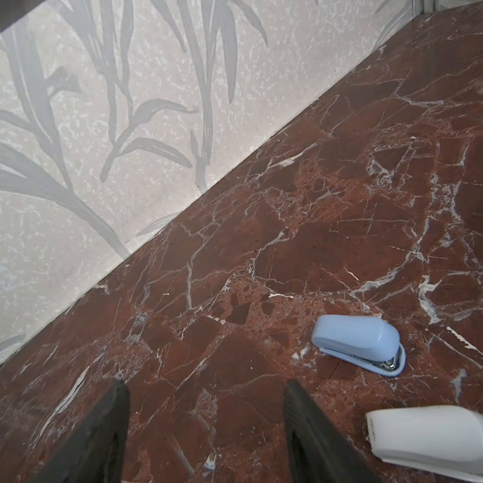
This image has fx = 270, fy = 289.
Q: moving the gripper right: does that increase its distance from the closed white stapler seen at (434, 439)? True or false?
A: false
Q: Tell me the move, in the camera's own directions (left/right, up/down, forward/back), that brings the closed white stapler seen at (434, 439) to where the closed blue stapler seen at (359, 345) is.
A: left: 14 mm / up: 30 mm / forward: 47 mm
